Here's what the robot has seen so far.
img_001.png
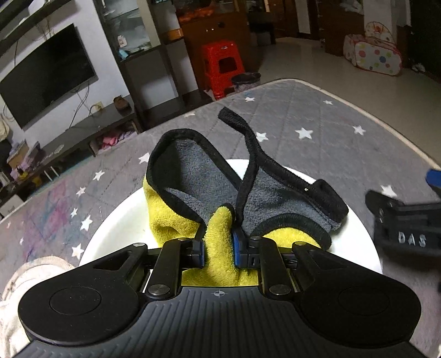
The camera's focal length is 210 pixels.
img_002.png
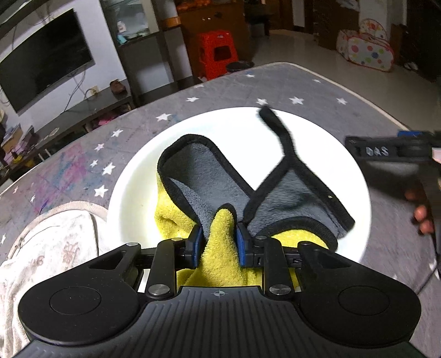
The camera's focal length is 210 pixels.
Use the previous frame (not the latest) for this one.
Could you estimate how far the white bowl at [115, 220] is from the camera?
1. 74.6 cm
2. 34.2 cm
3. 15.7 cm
3. 15.7 cm

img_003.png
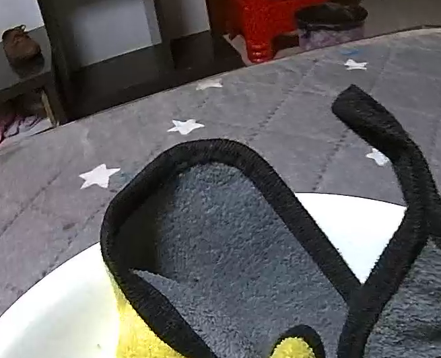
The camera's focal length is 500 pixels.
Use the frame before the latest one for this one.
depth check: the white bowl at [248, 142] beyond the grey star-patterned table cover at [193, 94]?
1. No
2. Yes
1. No

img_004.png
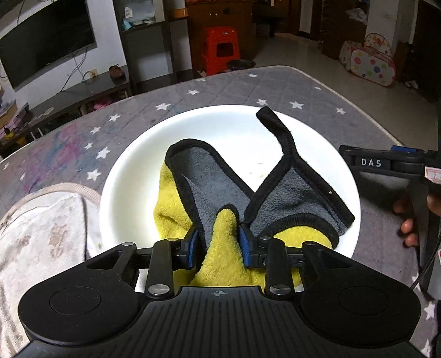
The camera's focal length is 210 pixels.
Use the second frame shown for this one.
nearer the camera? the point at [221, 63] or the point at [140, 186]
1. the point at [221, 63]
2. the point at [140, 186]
2. the point at [140, 186]

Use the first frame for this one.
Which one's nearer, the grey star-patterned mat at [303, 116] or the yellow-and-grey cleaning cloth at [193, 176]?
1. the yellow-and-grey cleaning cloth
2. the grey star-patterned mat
1. the yellow-and-grey cleaning cloth

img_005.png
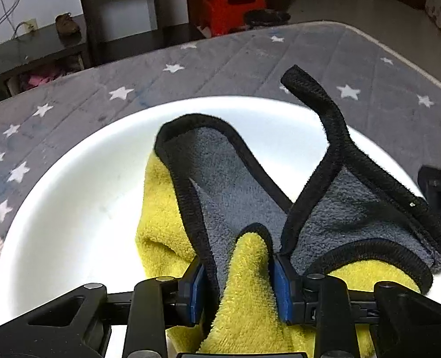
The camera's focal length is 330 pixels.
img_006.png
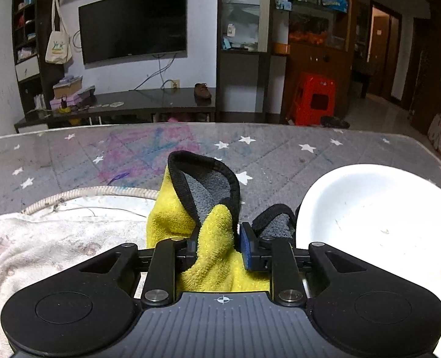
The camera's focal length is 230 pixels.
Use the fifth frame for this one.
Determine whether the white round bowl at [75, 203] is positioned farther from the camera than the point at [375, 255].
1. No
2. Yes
2. Yes

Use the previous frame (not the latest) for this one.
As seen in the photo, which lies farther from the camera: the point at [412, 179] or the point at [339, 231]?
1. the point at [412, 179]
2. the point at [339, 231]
1. the point at [412, 179]

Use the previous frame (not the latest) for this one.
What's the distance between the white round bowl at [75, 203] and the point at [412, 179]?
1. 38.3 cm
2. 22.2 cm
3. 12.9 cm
2. 22.2 cm

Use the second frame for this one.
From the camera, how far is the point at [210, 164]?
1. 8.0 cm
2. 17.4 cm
2. 17.4 cm

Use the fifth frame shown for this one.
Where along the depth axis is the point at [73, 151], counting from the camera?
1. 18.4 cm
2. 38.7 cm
1. 18.4 cm

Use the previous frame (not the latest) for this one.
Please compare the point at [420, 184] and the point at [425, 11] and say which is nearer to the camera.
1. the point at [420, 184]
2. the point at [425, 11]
1. the point at [420, 184]

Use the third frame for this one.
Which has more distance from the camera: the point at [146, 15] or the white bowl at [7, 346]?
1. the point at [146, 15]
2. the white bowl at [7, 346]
1. the point at [146, 15]

